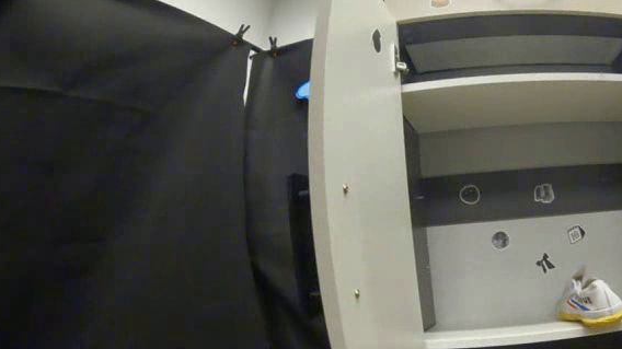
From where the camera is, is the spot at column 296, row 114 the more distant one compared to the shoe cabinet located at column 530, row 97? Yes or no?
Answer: yes
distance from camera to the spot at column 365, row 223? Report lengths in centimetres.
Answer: around 33.3 centimetres
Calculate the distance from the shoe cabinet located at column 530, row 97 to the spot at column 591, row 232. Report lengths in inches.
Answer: around 13.9 inches
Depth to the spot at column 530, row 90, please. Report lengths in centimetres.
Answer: around 47.6 centimetres
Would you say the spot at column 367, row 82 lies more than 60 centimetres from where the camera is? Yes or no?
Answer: no
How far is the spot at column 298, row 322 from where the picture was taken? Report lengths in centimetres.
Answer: around 100.7 centimetres
